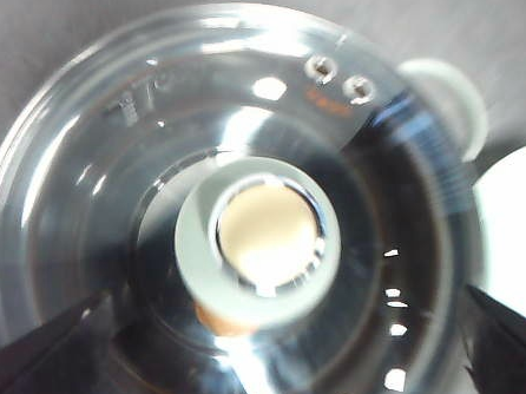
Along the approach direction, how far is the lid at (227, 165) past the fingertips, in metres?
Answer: 0.112
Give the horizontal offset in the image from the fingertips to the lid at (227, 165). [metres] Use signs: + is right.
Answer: -0.027
